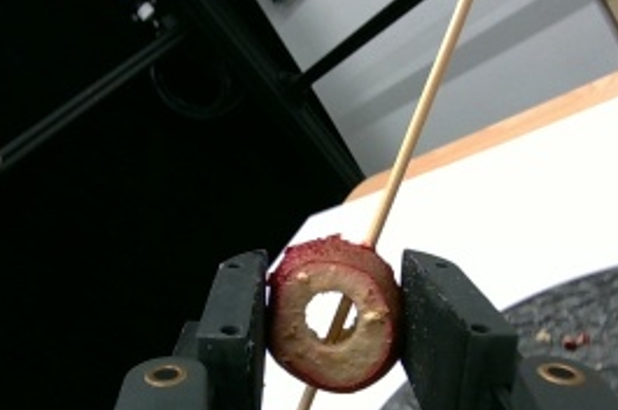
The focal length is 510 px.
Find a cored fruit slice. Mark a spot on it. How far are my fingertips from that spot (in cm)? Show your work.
Where the fingertips would meet: at (335, 294), depth ≈ 11.2 cm
Cored fruit slice: at (327, 264), depth ≈ 10.3 cm
Forward = object depth - fingertip depth = 10.3 - 11.2 = -0.9 cm
Right of the fingertips ≈ -0.2 cm
Down from the fingertips ≈ -0.7 cm
Total distance = √(forward² + right² + down²) = √((-0.9)² + (-0.2)² + (-0.7)²) = 1.2 cm
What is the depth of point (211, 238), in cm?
139.5
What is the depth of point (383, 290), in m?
0.102
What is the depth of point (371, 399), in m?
0.269
